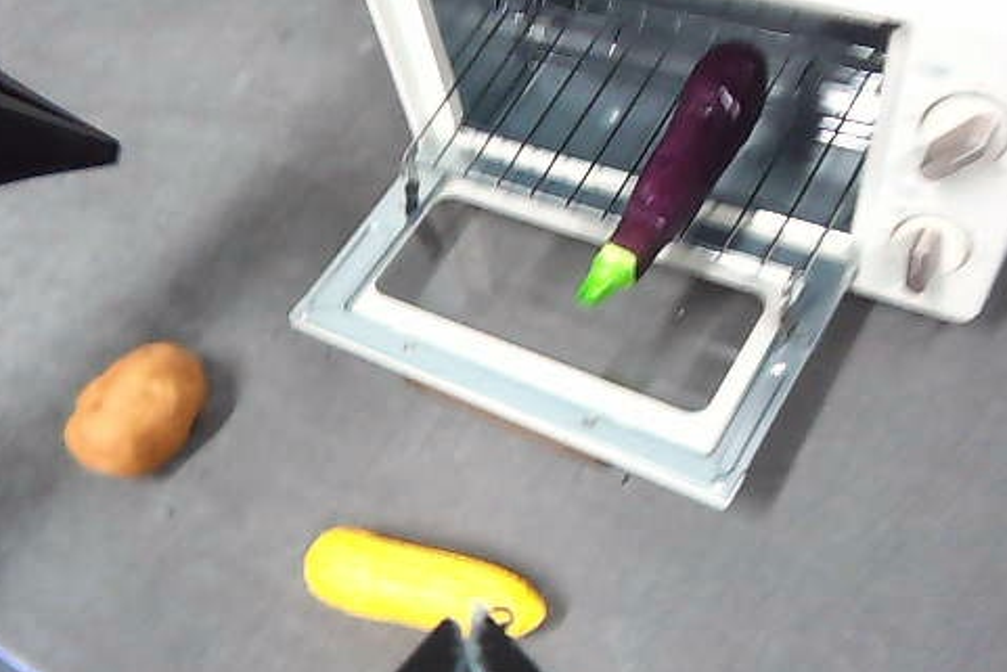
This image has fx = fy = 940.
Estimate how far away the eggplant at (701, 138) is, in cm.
49.6
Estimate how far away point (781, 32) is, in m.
0.584
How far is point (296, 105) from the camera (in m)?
0.733
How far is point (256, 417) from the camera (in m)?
0.606
